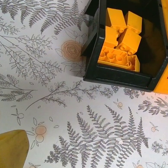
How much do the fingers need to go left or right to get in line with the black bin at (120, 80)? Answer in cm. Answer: right: 1.5 centimeters
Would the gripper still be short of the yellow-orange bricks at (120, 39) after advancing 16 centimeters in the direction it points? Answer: yes
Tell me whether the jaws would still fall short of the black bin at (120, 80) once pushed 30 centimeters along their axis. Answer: no
